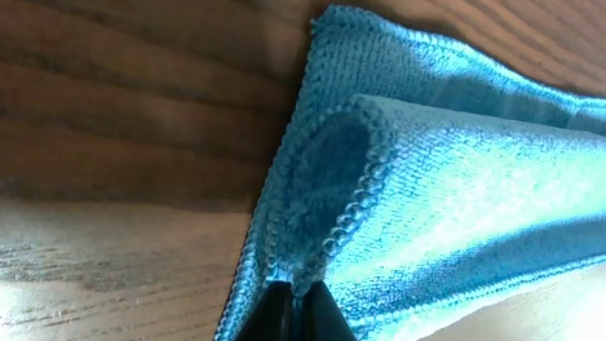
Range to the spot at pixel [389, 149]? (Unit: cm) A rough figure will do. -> Its depth is about 9 cm.
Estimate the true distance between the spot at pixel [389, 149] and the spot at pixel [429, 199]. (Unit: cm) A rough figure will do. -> roughly 3 cm
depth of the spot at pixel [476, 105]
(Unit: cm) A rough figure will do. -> Depth: 15 cm.
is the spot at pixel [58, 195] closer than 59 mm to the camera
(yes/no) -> No.
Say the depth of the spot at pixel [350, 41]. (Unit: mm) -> About 103 mm from the camera.
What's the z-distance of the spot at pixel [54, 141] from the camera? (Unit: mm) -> 74 mm from the camera.
